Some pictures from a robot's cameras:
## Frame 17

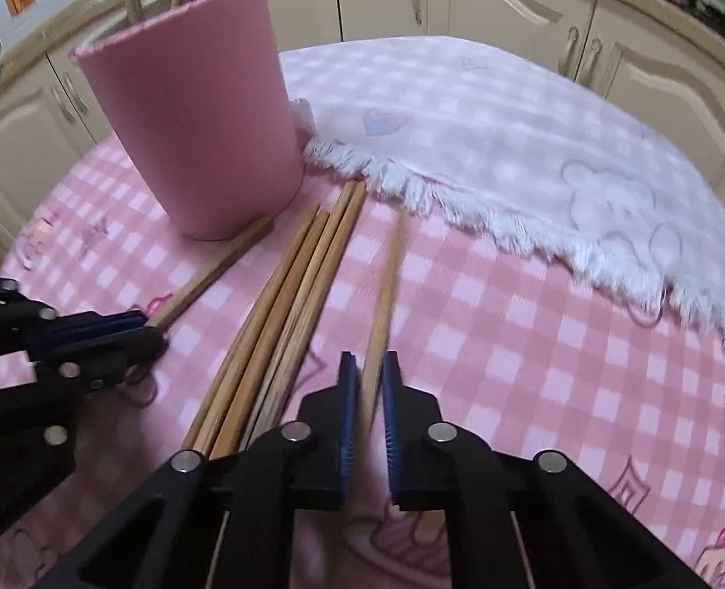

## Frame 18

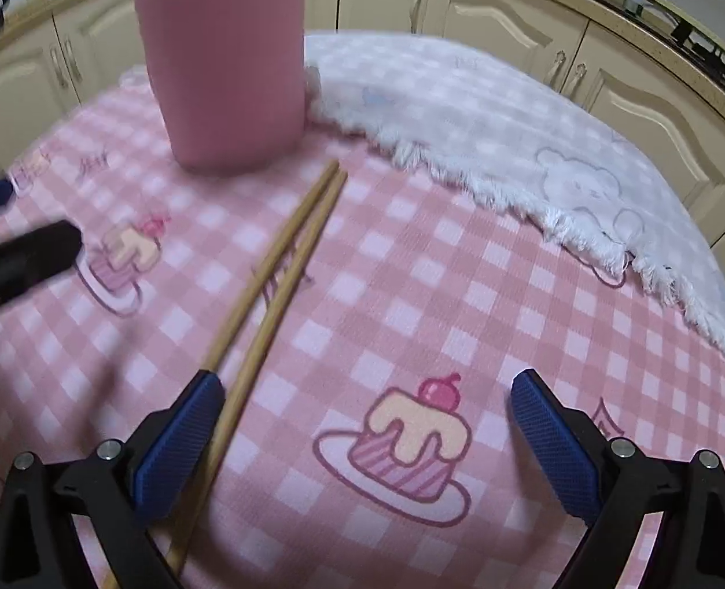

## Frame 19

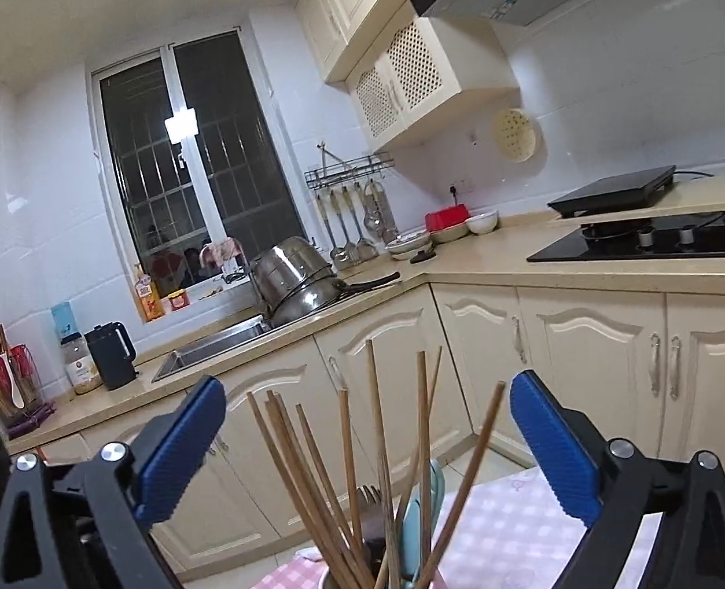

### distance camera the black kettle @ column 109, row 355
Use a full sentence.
The camera depth at the black kettle @ column 109, row 355 is 104.7cm.

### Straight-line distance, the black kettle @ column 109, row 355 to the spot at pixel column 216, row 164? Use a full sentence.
A straight line from the black kettle @ column 109, row 355 to the spot at pixel column 216, row 164 would be 100.5cm long.

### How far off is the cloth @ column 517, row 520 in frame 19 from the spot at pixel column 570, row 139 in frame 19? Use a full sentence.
The direct distance between the spot at pixel column 570, row 139 in frame 19 and the cloth @ column 517, row 520 in frame 19 works out to 123.2cm.

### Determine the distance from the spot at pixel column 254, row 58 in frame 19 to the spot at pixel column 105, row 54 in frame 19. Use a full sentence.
The real-world distance between the spot at pixel column 254, row 58 in frame 19 and the spot at pixel column 105, row 54 in frame 19 is approximately 88.1cm.

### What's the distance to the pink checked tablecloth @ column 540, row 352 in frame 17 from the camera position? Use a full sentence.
The depth of the pink checked tablecloth @ column 540, row 352 in frame 17 is 12.7cm.

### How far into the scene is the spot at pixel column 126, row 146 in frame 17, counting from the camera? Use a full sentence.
The spot at pixel column 126, row 146 in frame 17 is at a depth of 11.8cm.

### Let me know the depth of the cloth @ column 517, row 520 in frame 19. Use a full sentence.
By my estimate, the cloth @ column 517, row 520 in frame 19 is 28.0cm from the camera.

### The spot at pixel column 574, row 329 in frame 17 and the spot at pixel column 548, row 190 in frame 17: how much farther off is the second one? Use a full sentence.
The depth of the spot at pixel column 548, row 190 in frame 17 minus the depth of the spot at pixel column 574, row 329 in frame 17 comes out to 3.2cm.

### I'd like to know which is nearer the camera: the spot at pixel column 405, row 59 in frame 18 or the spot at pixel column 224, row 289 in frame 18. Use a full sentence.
The spot at pixel column 405, row 59 in frame 18 and the spot at pixel column 224, row 289 in frame 18 differ in depth, and the closer of them is the spot at pixel column 224, row 289 in frame 18.

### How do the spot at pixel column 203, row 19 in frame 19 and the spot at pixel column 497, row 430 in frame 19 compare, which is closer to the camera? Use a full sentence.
Between the spot at pixel column 203, row 19 in frame 19 and the spot at pixel column 497, row 430 in frame 19, the one closer to the camera is the spot at pixel column 497, row 430 in frame 19.

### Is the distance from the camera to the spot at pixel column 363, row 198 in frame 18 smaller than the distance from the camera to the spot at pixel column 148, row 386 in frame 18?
no

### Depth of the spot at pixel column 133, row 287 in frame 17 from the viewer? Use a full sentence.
The spot at pixel column 133, row 287 in frame 17 has a depth from the camera of 15.5cm.

